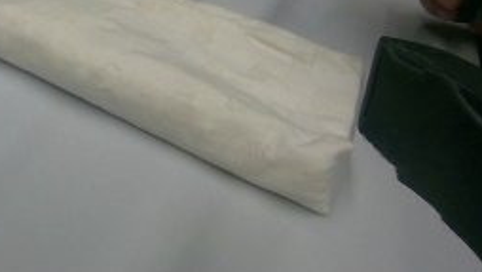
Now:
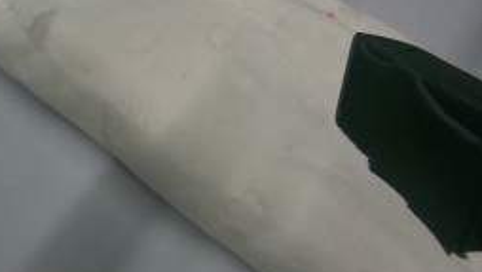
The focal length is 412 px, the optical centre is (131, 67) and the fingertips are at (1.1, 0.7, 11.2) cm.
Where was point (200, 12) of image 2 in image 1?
[88, 2]
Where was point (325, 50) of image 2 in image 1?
[166, 14]
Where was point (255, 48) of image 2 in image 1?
[121, 15]
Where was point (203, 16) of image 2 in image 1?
[90, 3]
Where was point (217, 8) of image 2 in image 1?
[99, 1]
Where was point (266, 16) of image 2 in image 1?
[129, 2]
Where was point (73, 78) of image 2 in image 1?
[7, 30]
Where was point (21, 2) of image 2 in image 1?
out of view
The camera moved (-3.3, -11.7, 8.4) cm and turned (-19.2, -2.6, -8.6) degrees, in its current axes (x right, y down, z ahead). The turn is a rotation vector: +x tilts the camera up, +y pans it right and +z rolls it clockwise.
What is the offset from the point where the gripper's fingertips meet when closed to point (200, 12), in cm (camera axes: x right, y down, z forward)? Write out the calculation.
Same point in image 1: (88, 2)
Lens distortion: small
With the camera's turn undone = (88, 2) rotated by (19.2, 2.6, 8.6) degrees = (125, -158)
Disparity in y = -158 - 12 = -170 px
Pixels from centre = -158 - 67 = -225 px
Depth = (focal length * move down - pixels from centre * move ahead) / disparity = (412 * (-11.7) - (-225) * 8.4) / (-170) = (-4820.4 - (-1890)) / (-170) = -2930.4 / (-170) = 17.2 cm
Right of the camera = (x - centre x) * depth / focal length = (200 - 131) * 17.2 / 412 = 2.9 cm
Down from the camera = (y - centre y) * depth / focal length = (12 - 67) * 17.2 / 412 = -2.3 cm
Offset = (right, down, depth) - fingertips = (2.9, -2.3, 17.2) - (1.1, 0.7, 11.2) = (1.8, -3.0, 6.0) cm
Would the fingertips close on that exact spot? no
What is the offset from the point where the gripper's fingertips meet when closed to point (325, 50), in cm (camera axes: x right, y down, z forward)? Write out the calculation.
Same point in image 1: (166, 14)
Lens distortion: small
With the camera's turn undone = (166, 14) rotated by (19.2, 2.6, 8.6) degrees = (209, -131)
Disparity in y = -131 - 50 = -181 px
Pixels from centre = -131 - 67 = -198 px
Depth = (focal length * move down - pixels from centre * move ahead) / disparity = (412 * (-11.7) - (-198) * 8.4) / (-181) = (-4820.4 - (-1663.2)) / (-181) = -3157.2 / (-181) = 17.4 cm
Right of the camera = (x - centre x) * depth / focal length = (325 - 131) * 17.4 / 412 = 8.2 cm
Down from the camera = (y - centre y) * depth / focal length = (50 - 67) * 17.4 / 412 = -0.7 cm
Offset = (right, down, depth) - fingertips = (8.2, -0.7, 17.4) - (1.1, 0.7, 11.2) = (7.1, -1.4, 6.2) cm
Would the fingertips close on that exact spot? no
